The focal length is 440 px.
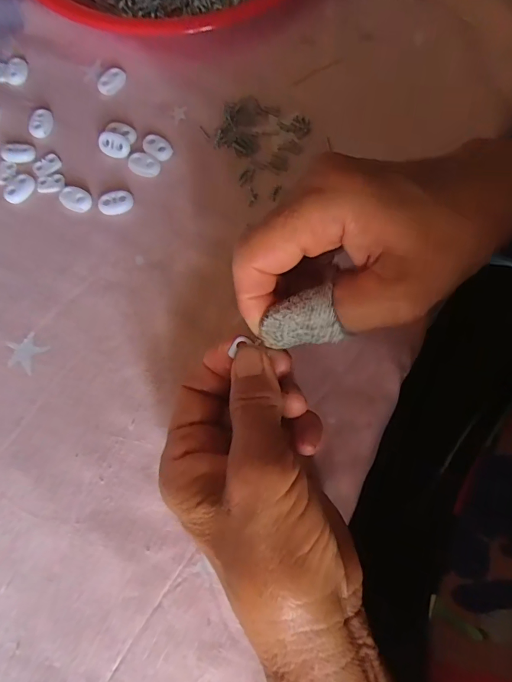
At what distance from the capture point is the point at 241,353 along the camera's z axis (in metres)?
0.200

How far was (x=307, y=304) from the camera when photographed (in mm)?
186

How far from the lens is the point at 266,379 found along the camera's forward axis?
191mm

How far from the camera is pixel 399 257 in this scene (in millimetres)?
178

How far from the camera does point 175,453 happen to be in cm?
19.0

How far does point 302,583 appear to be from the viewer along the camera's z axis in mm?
149

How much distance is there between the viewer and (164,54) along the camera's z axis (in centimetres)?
31.8

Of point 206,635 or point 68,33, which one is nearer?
point 206,635

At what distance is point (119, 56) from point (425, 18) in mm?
231

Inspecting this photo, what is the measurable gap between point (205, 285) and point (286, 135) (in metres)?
0.125

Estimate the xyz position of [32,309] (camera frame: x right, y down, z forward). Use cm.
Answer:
(-13.7, -1.9, 26.7)

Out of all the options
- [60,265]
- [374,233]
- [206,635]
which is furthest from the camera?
[60,265]

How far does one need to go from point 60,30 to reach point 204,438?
0.341 m

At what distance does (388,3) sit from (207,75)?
153 millimetres

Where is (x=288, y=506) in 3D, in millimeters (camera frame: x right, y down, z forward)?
(12, 59, 156)

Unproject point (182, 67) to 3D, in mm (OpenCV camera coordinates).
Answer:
(-53, -197, 315)

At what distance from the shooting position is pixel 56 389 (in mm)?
251

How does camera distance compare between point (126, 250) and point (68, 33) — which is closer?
point (126, 250)

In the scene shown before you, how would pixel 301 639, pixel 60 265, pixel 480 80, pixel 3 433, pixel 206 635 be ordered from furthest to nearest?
pixel 480 80
pixel 60 265
pixel 3 433
pixel 206 635
pixel 301 639

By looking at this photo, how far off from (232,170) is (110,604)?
0.263 m

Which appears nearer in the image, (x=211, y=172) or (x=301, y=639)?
(x=301, y=639)

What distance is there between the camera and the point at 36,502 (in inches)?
9.02

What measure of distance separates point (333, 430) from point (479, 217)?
4.91 inches
